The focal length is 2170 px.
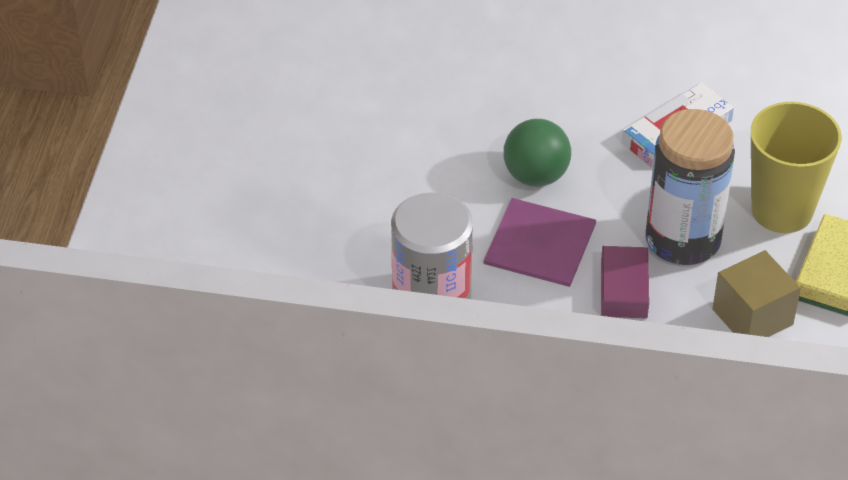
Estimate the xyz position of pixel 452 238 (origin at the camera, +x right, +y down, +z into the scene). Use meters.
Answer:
(0.025, -0.001, 1.938)

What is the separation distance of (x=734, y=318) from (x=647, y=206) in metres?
0.173

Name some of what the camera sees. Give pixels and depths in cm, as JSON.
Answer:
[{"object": "can", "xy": [432, 246], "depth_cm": 193.2}, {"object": "ball", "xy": [537, 152], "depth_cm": 208.2}]

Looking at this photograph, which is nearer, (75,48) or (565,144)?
(565,144)

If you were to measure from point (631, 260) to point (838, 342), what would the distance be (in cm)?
20.5

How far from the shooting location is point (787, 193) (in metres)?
2.037

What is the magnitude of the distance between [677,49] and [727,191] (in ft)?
0.975

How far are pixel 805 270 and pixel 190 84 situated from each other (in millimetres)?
657

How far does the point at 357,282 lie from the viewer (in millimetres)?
2049

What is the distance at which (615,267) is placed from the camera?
6.656ft

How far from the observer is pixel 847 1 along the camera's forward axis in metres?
2.311

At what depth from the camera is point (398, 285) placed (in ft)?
6.529

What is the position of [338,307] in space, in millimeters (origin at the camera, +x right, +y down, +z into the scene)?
(-49, 39, 1249)

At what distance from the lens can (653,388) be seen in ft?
4.114

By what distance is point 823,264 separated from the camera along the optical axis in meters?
2.030

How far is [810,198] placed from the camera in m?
2.050

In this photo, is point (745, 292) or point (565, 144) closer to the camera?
point (745, 292)

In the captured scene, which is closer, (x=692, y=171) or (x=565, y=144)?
(x=692, y=171)
